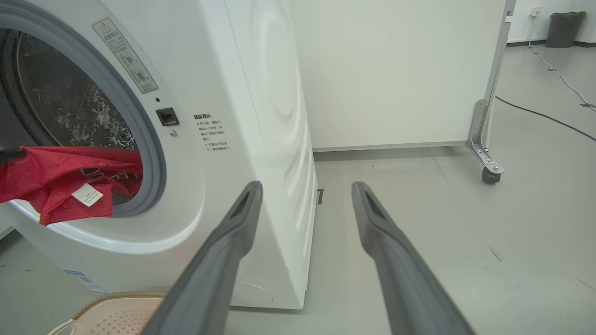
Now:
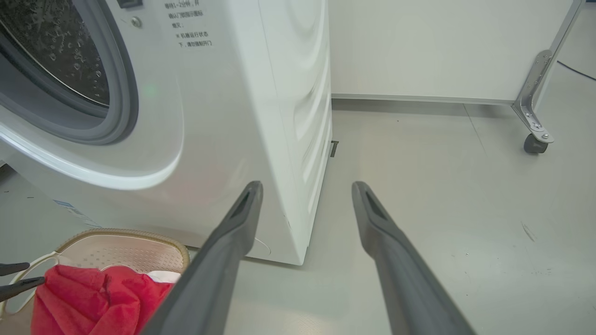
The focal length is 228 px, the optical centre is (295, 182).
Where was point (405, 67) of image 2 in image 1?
[371, 124]
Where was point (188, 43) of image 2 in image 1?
[213, 149]
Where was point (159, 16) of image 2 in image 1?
[193, 133]
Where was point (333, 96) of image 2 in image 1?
[315, 150]
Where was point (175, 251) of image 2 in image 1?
hidden
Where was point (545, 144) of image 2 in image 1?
[498, 175]
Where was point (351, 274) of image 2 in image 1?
[349, 312]
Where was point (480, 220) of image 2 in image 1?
[454, 248]
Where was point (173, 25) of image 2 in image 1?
[203, 139]
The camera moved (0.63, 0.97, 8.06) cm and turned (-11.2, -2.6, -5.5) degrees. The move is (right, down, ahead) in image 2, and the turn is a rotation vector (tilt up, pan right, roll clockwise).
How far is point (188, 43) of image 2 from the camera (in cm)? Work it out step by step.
Match in image 1: (213, 149)
Lens distortion: small
Without the rotation = (213, 149) rotated by (11.2, 2.6, 5.5) degrees = (226, 95)
Disparity in y = 95 - 43 = 52 px
Pixels from centre = 95 - 182 = -87 px
Depth = (focal length * move down - pixels from centre * move ahead) / disparity = (228 * 0.97 - (-87) * 8.06) / 52 = (221.16 - (-701.22)) / 52 = 922.38 / 52 = 17.7 cm
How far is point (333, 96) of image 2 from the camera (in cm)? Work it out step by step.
Match in image 1: (315, 150)
Lens distortion: small
Without the rotation = (315, 150) rotated by (11.2, 2.6, 5.5) degrees = (332, 105)
Disparity in y = 105 - 96 = 9 px, too small to triangulate
Depth ~ 83.3 cm
